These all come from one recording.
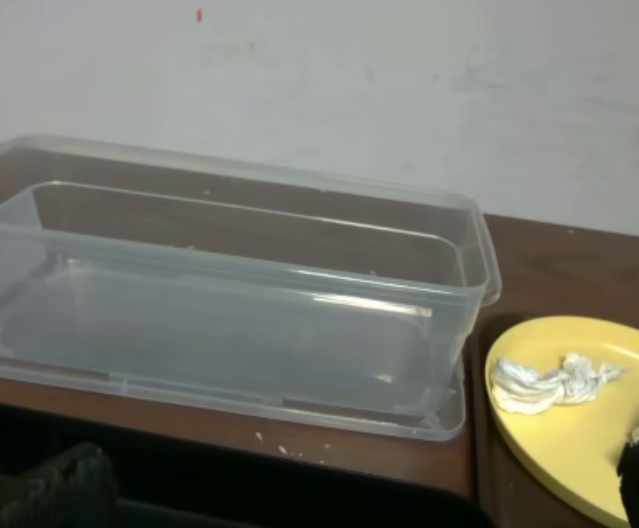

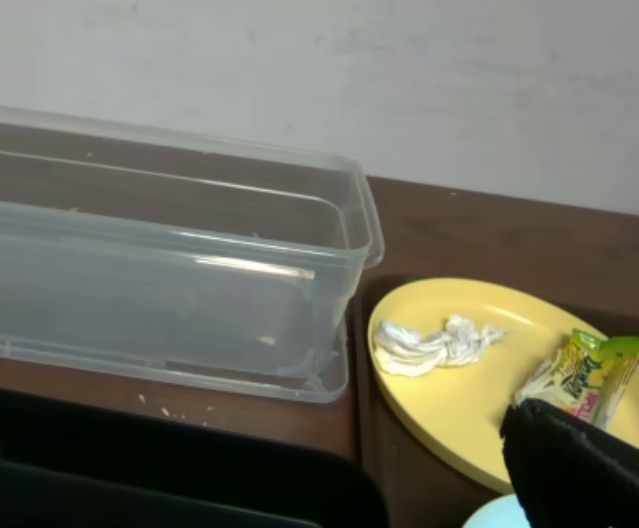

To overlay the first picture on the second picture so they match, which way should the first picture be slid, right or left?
Left.
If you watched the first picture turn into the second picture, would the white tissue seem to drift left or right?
Left.
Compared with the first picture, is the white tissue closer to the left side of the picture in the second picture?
Yes.
